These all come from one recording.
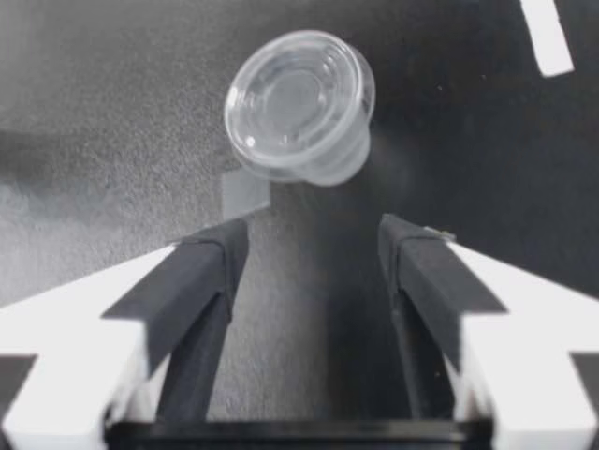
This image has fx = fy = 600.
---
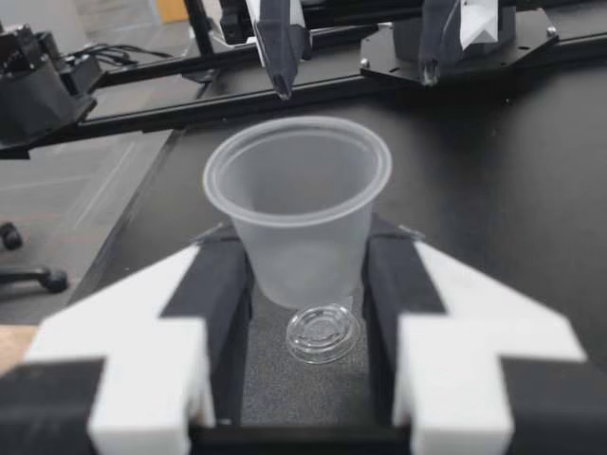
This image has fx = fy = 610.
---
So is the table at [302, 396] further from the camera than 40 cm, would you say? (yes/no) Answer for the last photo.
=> No.
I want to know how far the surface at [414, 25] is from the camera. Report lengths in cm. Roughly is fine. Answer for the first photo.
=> Its depth is about 20 cm.
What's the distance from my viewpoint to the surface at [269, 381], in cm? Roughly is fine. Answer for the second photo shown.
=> Its depth is about 35 cm.
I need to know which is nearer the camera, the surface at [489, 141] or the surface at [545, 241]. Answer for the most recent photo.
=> Closer: the surface at [545, 241]
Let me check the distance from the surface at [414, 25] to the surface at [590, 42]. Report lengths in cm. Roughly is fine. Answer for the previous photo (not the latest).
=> That's roughly 6 cm.
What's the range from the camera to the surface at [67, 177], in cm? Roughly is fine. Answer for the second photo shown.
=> Its depth is about 293 cm.
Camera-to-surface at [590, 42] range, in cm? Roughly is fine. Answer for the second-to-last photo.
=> 17 cm, roughly.
